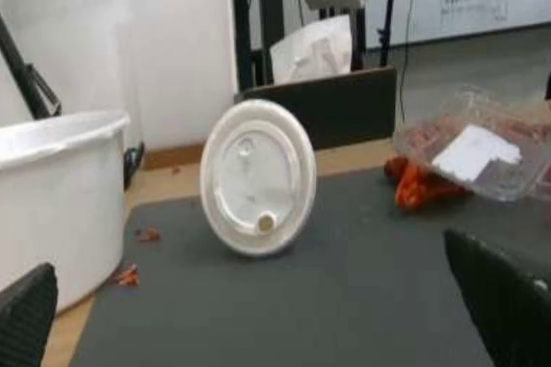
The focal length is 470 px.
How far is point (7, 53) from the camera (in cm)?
64.1
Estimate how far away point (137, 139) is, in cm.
74.4
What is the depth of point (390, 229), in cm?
37.3
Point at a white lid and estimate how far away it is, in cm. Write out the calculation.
Location: (258, 176)
Endpoints: (200, 178), (315, 178)
Apparent span = 315 - 200 = 115 px
Real span: about 8.4 cm
Distance = focal length * real span / apparent span = 470 * 8.4 / 115 = 34.3 cm
